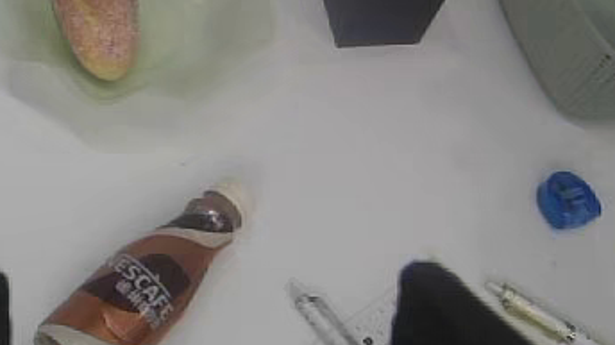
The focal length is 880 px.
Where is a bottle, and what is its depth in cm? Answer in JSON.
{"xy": [147, 292], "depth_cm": 51.4}
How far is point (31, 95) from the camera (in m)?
0.641
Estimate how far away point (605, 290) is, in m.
0.618
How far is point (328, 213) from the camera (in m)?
0.621
